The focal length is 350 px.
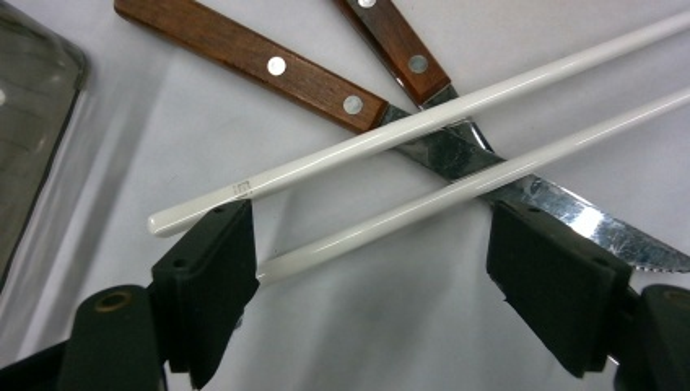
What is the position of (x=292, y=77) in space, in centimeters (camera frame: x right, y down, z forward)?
(-1.6, -3.7, 11.0)

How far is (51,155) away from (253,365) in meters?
0.098

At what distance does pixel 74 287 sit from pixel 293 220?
3.17 inches

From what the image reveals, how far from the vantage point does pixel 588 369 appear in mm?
65

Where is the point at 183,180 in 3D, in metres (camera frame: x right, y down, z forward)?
(-0.055, -0.005, 0.121)

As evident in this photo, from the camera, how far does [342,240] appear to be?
0.385 ft

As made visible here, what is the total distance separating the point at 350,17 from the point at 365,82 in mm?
21

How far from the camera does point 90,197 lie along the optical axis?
12.2 centimetres

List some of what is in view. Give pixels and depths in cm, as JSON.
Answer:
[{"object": "chopsticks", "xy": [410, 127], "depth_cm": 10.7}]

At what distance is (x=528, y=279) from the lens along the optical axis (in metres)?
0.079

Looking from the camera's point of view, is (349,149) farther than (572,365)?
Yes

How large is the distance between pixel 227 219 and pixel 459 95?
0.278ft

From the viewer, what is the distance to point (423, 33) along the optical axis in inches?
4.67

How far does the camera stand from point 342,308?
0.383 ft

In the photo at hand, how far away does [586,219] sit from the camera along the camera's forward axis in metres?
0.108

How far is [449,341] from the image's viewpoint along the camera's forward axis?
11.5cm

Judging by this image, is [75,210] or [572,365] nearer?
[572,365]

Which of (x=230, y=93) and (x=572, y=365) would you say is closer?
(x=572, y=365)
